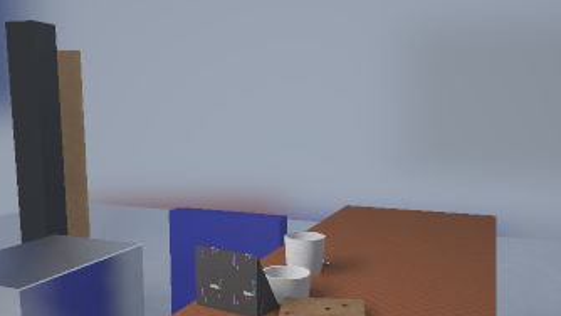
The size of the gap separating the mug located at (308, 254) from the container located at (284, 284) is 0.07 meters.
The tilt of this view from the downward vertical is 85 deg.
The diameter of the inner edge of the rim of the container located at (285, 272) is 0.08 meters.
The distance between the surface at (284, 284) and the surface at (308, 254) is 0.17 meters.
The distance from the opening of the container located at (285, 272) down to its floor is 0.04 meters.
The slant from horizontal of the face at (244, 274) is 90 deg.
